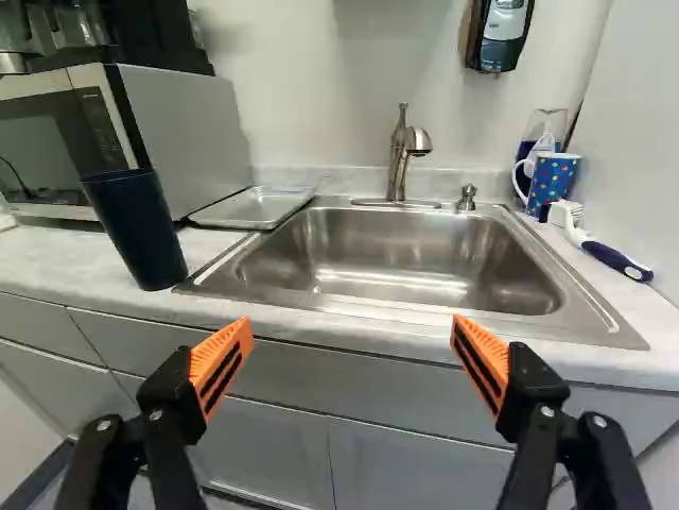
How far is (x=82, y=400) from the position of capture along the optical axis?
0.57m

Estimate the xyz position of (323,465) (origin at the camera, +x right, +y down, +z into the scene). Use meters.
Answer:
(-0.049, 0.369, 0.468)

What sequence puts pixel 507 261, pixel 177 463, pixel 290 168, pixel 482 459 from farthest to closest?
1. pixel 290 168
2. pixel 507 261
3. pixel 482 459
4. pixel 177 463

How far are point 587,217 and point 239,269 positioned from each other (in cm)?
72.4

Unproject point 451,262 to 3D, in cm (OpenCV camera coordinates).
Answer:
(29.0, -1.1, 72.0)

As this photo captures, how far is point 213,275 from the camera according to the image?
0.43 meters

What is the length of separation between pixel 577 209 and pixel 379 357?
56.8cm

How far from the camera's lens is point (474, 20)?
552 millimetres

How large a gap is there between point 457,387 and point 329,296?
208 mm

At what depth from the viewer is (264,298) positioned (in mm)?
378

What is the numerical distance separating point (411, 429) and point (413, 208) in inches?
20.70

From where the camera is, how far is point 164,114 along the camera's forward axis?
0.51 meters

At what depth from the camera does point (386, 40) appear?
0.64 meters

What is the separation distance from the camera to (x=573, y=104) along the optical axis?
62.1 centimetres

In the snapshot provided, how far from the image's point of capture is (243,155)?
31.05 inches

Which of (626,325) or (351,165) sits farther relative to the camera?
(351,165)

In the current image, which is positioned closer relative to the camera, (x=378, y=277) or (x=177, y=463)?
(x=177, y=463)

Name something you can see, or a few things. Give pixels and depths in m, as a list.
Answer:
- steel sink (394, 251): 0.746 m
- tall dark-blue tapered cup (138, 233): 0.349 m
- shallow metal tray (251, 207): 0.734 m
